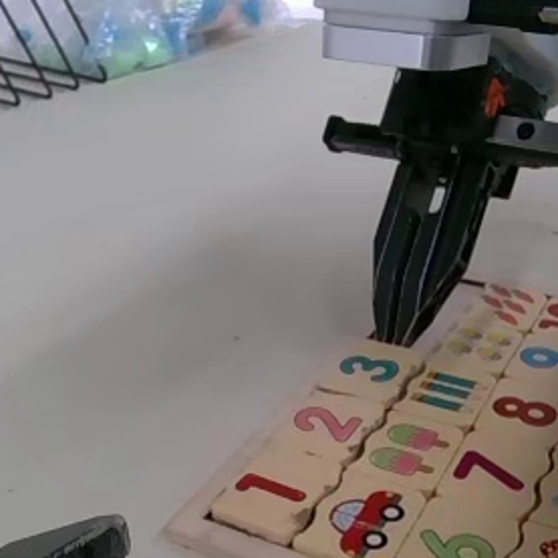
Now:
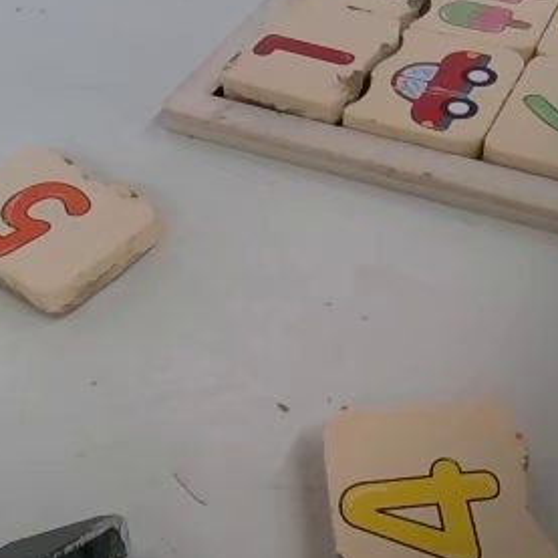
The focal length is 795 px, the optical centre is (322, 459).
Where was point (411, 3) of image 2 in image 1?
[351, 449]
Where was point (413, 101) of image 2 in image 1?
[343, 533]
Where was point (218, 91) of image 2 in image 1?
[208, 515]
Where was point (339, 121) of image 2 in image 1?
[290, 545]
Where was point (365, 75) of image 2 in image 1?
[311, 510]
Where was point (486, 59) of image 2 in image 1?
[398, 498]
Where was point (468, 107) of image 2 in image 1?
[380, 539]
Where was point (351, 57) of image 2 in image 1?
[303, 495]
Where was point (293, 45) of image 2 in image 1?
[263, 483]
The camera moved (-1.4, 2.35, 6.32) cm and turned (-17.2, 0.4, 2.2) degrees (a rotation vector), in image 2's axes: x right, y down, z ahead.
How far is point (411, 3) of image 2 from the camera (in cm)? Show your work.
Same point in image 1: (351, 449)
Lens distortion: too large to triangulate
Estimated depth: about 17.2 cm
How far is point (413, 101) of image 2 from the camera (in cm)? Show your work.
Same point in image 1: (343, 533)
Lens distortion: small
With the camera's turn undone = (343, 533) rotated by (17.2, -0.4, -2.2) degrees = (336, 291)
Parallax in y = 291 - 101 = 190 px
Pixels from centre = 291 - 459 = -168 px
Depth = (focal length * move down - pixels from centre * move ahead) / parallax = (795 * 2.35 - (-168) * 6.32) / 190 = (1868.25 - (-1061.76)) / 190 = 2930.01 / 190 = 15.4 cm
